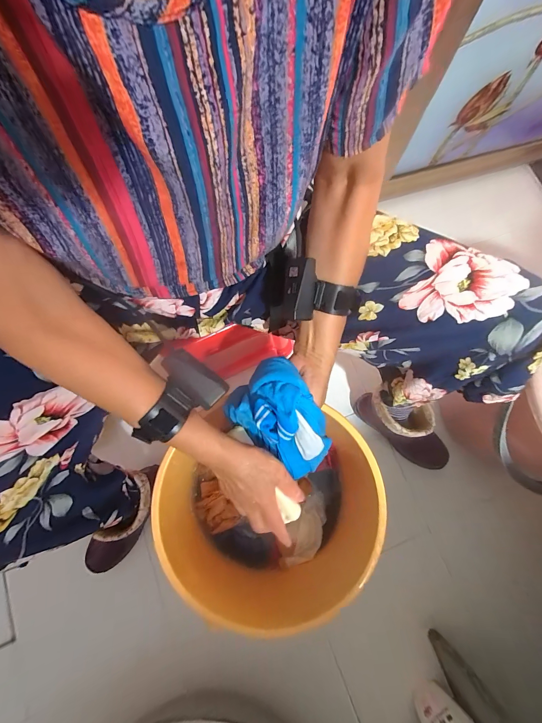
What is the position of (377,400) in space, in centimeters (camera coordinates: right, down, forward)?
(21.6, 7.9, 62.3)

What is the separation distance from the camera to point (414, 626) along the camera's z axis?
66.8 cm

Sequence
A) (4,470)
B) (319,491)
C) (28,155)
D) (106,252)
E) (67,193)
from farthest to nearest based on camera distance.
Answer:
(319,491) → (4,470) → (106,252) → (67,193) → (28,155)

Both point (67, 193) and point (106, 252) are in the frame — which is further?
point (106, 252)

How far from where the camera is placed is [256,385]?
0.376 metres

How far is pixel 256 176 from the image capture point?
0.808 feet

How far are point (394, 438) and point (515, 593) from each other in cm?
42.9

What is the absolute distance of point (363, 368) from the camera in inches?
29.52

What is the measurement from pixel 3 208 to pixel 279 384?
27.2cm

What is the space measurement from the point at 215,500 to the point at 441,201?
3.934 ft

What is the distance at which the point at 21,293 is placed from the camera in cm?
22.7

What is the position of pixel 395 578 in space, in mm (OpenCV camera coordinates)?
(284, 495, 698)

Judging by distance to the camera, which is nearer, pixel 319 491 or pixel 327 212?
pixel 327 212

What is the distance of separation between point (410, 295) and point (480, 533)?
669 millimetres

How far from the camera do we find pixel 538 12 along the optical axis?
0.522 metres

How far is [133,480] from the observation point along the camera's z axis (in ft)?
1.829

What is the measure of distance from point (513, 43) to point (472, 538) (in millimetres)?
1003

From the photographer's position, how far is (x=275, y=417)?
1.183 ft

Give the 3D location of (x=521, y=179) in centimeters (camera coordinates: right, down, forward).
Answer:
(77.8, -56.5, 95.0)

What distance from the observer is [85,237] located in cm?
24.4

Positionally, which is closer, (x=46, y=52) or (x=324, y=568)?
(x=46, y=52)

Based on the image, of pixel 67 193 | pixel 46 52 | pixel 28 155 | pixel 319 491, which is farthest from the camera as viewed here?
pixel 319 491

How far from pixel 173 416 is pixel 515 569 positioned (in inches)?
33.73
